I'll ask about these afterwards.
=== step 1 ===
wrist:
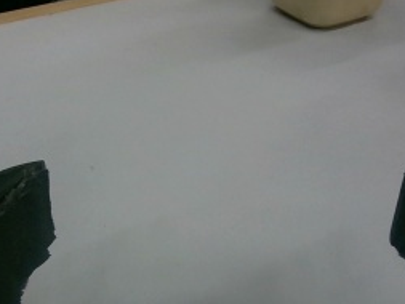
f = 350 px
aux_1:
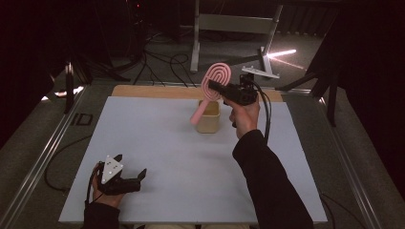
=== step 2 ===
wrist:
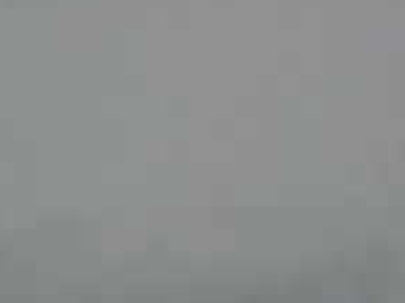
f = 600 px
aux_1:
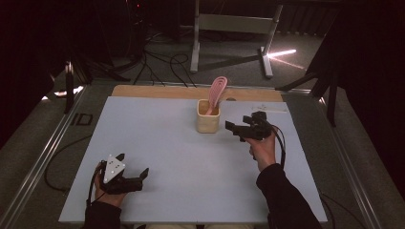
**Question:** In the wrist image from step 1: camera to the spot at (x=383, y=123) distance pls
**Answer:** About 0.217 m.

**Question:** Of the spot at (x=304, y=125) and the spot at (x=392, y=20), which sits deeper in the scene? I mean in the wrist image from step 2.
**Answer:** The spot at (x=392, y=20).

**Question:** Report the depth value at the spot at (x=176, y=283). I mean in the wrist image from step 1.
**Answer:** About 0.141 m.

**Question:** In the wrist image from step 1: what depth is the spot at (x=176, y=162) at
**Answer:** About 0.194 m.

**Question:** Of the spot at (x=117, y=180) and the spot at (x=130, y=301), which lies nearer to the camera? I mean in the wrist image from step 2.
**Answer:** The spot at (x=130, y=301).

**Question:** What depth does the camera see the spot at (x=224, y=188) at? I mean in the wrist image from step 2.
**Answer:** About 0.178 m.

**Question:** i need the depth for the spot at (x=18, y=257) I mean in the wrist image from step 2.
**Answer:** About 0.156 m.

